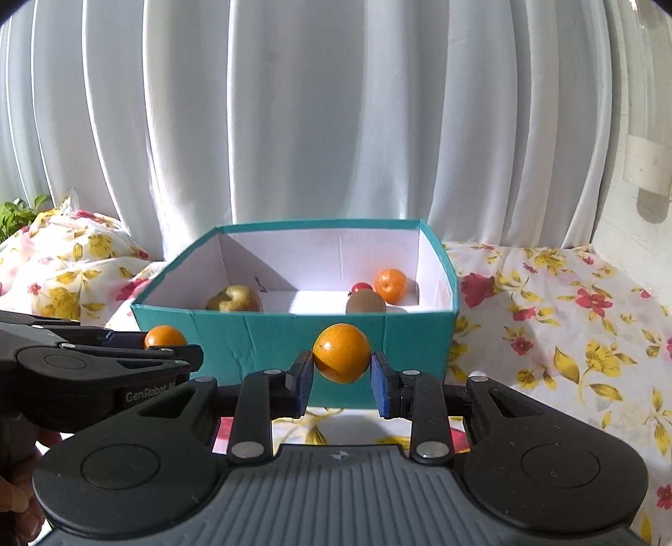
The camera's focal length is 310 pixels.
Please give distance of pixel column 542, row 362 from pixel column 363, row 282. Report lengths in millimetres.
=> 254 millimetres
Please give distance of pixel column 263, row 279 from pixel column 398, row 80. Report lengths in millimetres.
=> 375 millimetres
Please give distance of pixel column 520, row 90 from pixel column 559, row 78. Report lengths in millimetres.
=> 101 millimetres
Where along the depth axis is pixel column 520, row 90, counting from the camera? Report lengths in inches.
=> 15.2 inches
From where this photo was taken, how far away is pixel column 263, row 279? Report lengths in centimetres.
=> 45.8 centimetres
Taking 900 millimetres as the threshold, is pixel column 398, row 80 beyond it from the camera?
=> No
